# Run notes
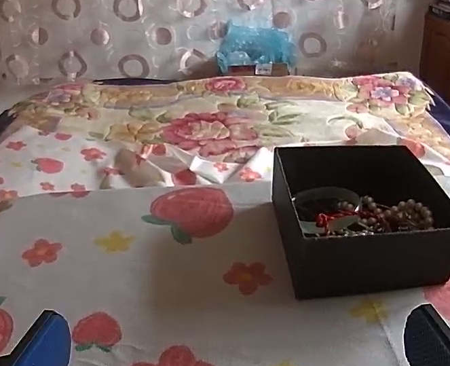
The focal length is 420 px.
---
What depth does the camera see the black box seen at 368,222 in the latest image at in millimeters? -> About 328 mm.
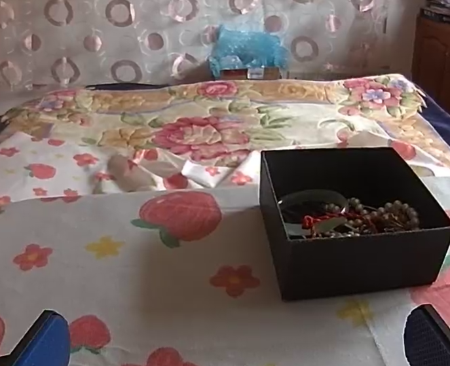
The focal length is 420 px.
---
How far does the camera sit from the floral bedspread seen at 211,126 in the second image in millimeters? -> About 1232 mm.
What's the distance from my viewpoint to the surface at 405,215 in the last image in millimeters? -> About 326 mm.
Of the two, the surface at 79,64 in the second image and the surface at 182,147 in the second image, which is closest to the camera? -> The surface at 182,147 in the second image.
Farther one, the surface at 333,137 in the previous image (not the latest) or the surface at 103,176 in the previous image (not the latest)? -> The surface at 333,137 in the previous image (not the latest).
